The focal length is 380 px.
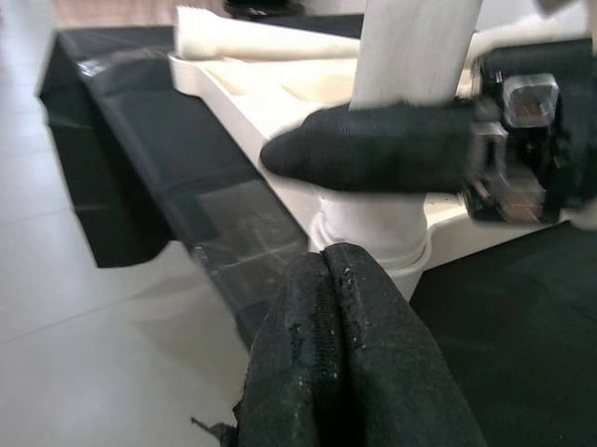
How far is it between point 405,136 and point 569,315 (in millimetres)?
155

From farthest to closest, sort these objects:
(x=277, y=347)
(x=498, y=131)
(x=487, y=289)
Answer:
(x=487, y=289)
(x=498, y=131)
(x=277, y=347)

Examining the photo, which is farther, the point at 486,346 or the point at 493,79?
the point at 486,346

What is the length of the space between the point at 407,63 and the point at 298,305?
9.0 centimetres

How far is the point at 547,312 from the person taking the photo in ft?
0.630

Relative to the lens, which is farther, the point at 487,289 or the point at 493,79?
the point at 487,289

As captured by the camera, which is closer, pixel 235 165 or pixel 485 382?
pixel 485 382

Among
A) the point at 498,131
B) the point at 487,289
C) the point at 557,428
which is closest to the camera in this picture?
the point at 498,131

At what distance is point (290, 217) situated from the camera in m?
0.222

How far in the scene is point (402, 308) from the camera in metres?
0.067

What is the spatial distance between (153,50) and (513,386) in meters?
0.409

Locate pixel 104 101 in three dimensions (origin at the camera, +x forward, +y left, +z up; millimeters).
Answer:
(322, 167, 106)

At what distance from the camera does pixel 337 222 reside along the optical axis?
148 millimetres

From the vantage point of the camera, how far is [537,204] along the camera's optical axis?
4.18 inches

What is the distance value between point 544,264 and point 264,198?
16.7cm

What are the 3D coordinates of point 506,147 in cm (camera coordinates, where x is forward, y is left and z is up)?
(10.2, -5.4, 2.1)

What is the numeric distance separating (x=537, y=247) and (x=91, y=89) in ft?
1.230

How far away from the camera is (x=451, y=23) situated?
0.369ft

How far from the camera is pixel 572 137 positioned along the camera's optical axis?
9.7cm

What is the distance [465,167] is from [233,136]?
20.8cm

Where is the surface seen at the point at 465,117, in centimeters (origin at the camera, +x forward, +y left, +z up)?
(10.1, -4.3, 2.9)

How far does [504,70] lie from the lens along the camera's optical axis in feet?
0.338

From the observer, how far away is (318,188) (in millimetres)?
122
